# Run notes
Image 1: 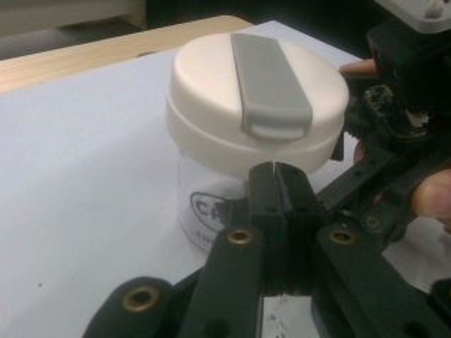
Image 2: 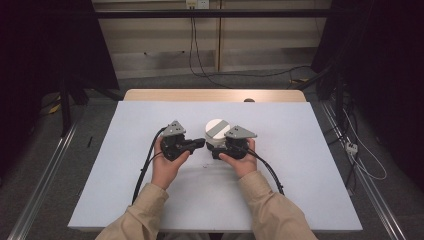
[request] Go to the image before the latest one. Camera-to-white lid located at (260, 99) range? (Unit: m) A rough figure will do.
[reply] Roughly 0.12 meters.
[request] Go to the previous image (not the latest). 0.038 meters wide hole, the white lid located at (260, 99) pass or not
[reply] No.
